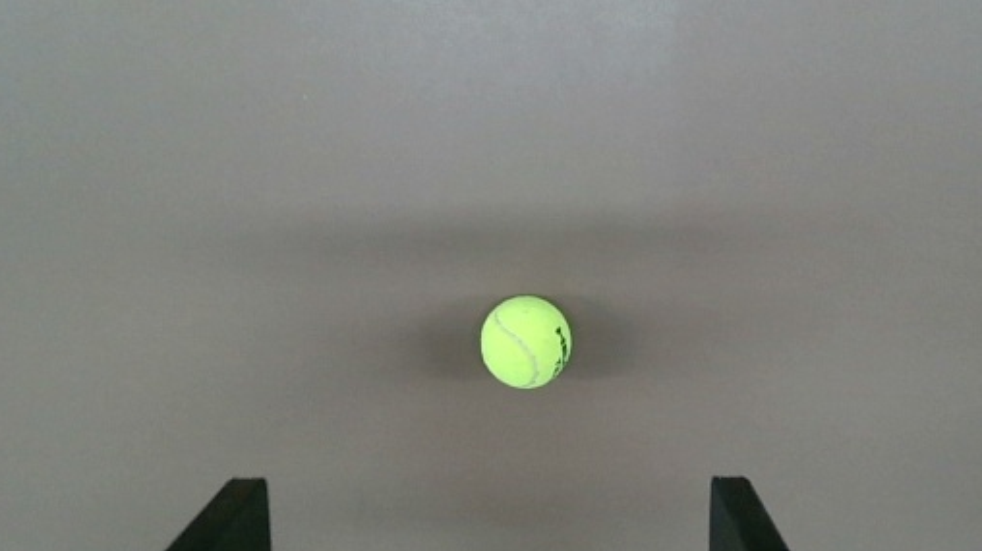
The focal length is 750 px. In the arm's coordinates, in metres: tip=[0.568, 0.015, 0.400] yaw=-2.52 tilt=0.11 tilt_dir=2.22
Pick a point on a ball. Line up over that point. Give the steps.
Ball: at (526, 343)
Where the gripper would land: (523, 186)
Offset right in the picture: about 0.000 m
Offset up in the picture: about -0.097 m
Picture right, in the arm's axes = (cos(yaw), sin(yaw)) = (cos(-2.52), sin(-2.52)) = (-0.813, -0.582)
Picture up, in the arm's axes = (-sin(yaw), cos(yaw)) = (0.582, -0.813)
Move = offset right * picture right + offset up * picture up = 0.000 * (-0.813, -0.582) + (-0.097) * (0.582, -0.813) = (-0.056, 0.079) m
Goal = tip + move = (0.568, 0.015) + (-0.056, 0.079) = (0.512, 0.094) m
Length of the move = sqrt((-0.056)^2 + 0.079^2) = 0.097 m
Lined up already (within 0.02 m)? 0.097 >= 0.02, so no
